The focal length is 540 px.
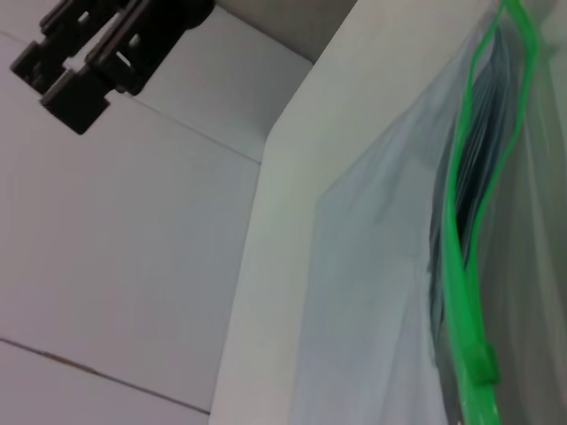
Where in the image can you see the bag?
(372, 266)

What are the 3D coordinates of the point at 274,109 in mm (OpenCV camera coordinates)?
(-6, -177, 904)

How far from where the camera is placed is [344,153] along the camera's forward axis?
50.0 cm

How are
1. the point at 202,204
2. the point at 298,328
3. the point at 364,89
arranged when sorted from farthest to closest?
the point at 202,204 > the point at 364,89 > the point at 298,328

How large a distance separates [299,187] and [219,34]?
491mm

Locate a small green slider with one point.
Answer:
[479,363]

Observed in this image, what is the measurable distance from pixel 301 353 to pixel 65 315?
9.18 inches

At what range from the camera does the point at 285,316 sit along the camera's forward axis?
45.0cm

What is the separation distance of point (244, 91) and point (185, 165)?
0.788 ft

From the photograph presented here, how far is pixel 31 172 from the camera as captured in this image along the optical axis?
1.887ft

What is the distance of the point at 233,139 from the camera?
79.9 cm

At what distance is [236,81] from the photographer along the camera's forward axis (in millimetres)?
897

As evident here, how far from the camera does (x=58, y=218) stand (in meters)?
0.555

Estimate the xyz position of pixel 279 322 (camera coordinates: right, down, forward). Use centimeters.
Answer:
(0.2, 9.1, 45.6)

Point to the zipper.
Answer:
[461,221]

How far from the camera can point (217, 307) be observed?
58.5 centimetres

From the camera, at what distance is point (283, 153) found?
0.711 meters

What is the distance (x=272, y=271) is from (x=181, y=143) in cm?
27.7

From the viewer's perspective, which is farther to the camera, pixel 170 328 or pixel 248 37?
pixel 248 37
